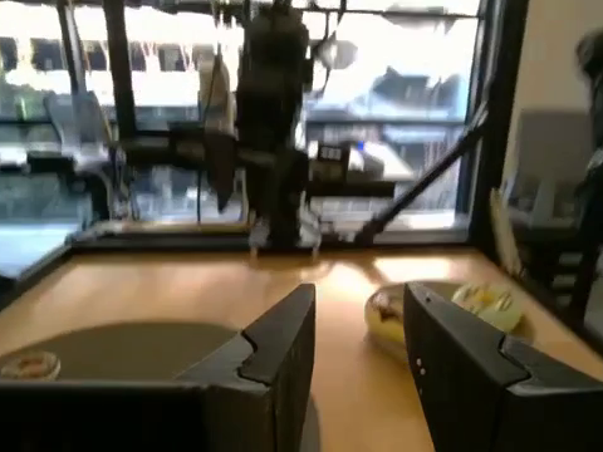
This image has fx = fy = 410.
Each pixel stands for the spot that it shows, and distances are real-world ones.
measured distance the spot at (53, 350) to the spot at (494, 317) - 19 in
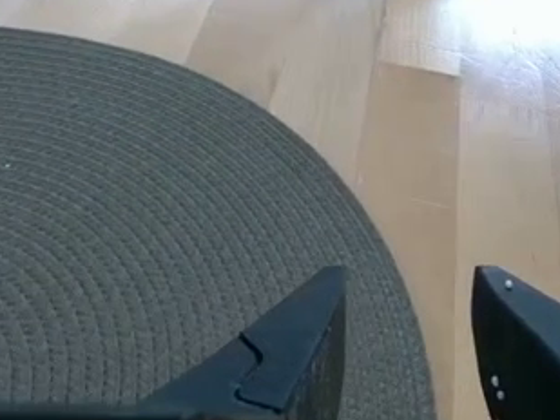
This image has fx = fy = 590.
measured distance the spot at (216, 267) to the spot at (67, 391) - 3 in
